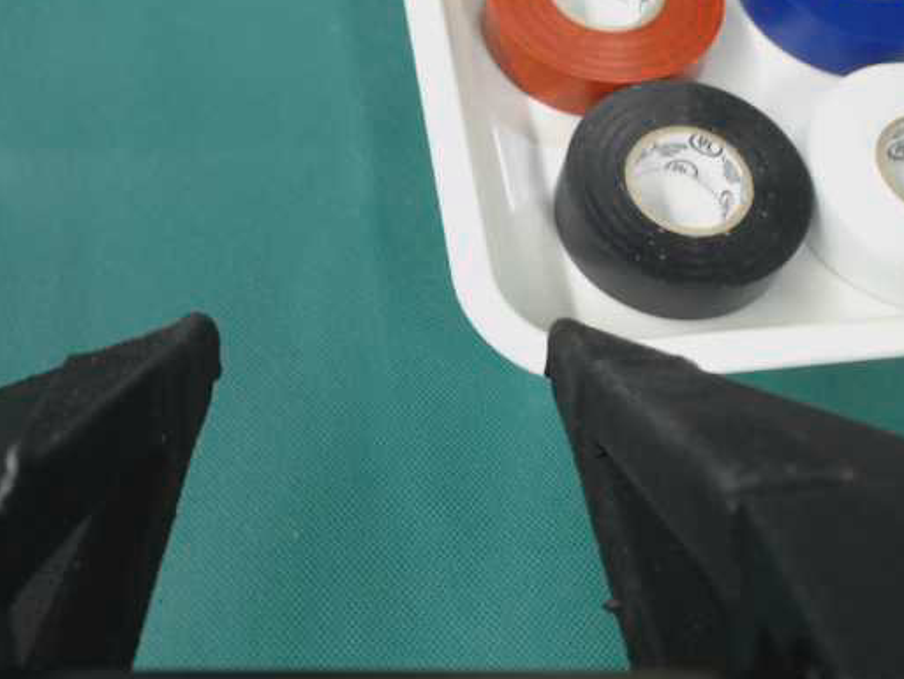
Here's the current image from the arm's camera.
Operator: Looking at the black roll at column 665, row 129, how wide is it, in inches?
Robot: The black roll at column 665, row 129 has a width of 2.7 in.
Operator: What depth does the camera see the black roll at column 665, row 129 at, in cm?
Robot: The estimated depth of the black roll at column 665, row 129 from the camera is 33.4 cm.
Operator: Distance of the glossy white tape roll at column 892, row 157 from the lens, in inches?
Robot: The glossy white tape roll at column 892, row 157 appears at a camera distance of 13.6 in.
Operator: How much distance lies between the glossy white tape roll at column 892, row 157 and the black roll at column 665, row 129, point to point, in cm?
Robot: The segment joining the glossy white tape roll at column 892, row 157 and the black roll at column 665, row 129 has a length of 7.2 cm.
